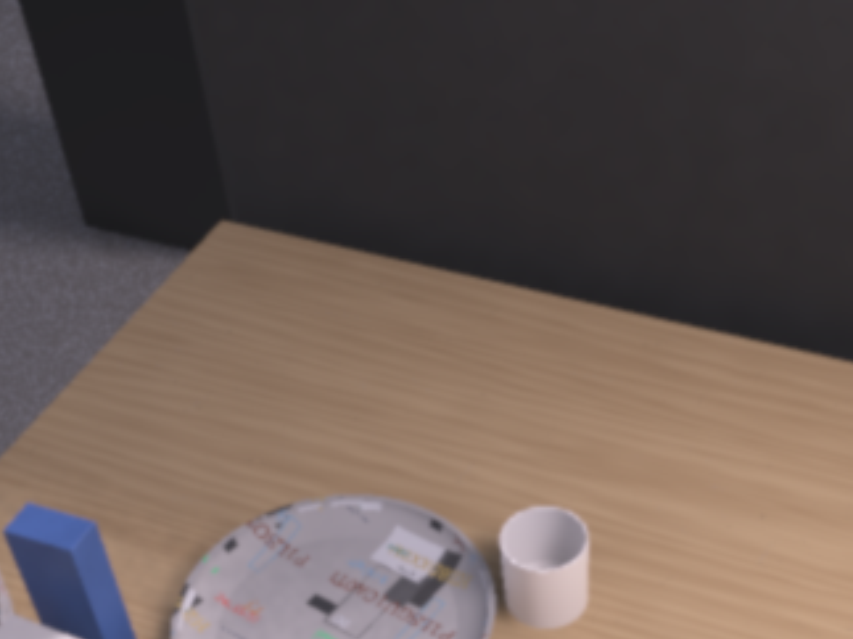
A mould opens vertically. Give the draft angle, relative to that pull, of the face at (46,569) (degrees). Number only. 0
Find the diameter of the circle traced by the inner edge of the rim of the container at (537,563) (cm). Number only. 5.6
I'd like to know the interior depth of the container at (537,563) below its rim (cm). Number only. 5.2
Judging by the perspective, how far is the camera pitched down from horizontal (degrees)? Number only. 39
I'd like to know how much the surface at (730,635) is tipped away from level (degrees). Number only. 0
